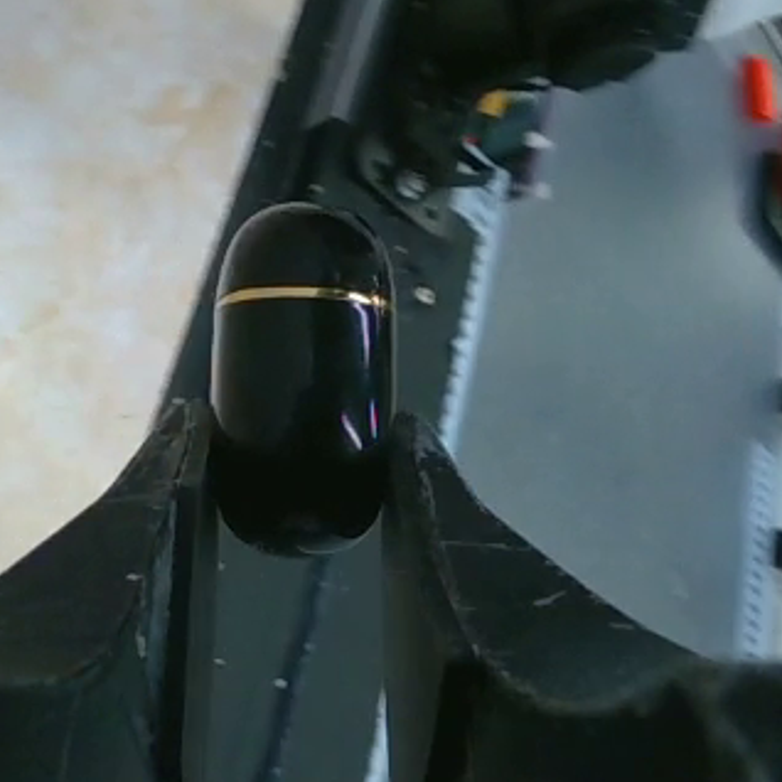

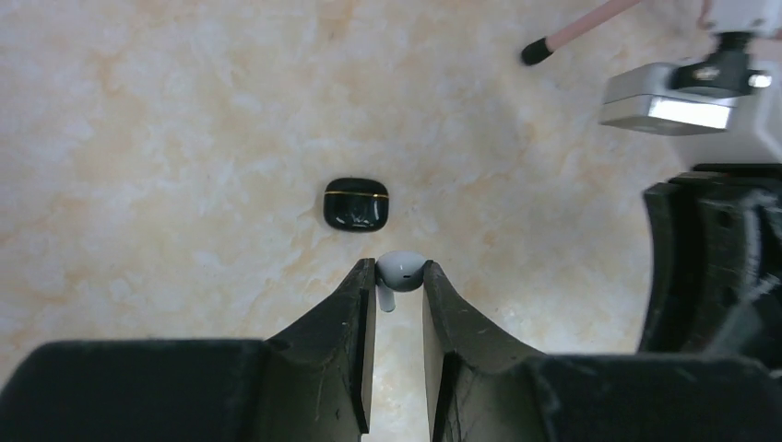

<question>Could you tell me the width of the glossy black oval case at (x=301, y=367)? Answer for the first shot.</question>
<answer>2.1 centimeters</answer>
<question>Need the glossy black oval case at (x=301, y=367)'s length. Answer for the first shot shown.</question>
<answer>4.2 centimeters</answer>
